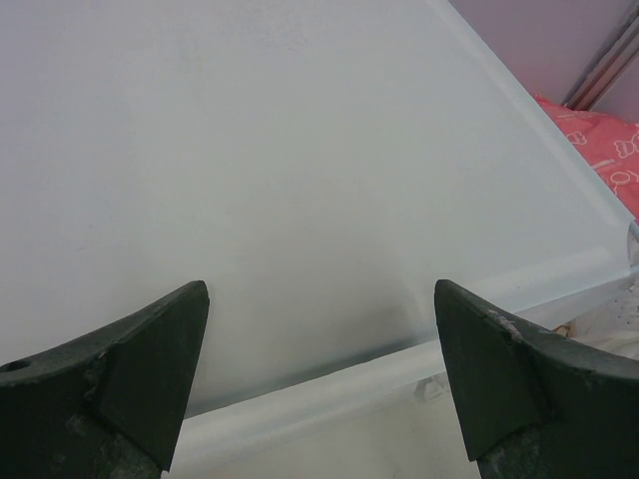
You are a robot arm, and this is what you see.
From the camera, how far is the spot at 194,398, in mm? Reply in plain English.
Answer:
From where the picture was taken, the spot at 194,398 is about 129 mm away.
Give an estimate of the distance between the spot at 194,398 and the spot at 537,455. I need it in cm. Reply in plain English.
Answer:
The Euclidean distance from the spot at 194,398 to the spot at 537,455 measures 10.1 cm.
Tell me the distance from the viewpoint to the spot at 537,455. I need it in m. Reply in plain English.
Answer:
The spot at 537,455 sits 0.074 m from the camera.
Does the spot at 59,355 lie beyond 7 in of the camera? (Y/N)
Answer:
N
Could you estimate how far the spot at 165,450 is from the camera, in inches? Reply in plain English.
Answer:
The camera is separated from the spot at 165,450 by 4.4 in.
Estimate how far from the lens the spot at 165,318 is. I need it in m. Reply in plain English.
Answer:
Looking through the camera, the spot at 165,318 is about 0.114 m away.
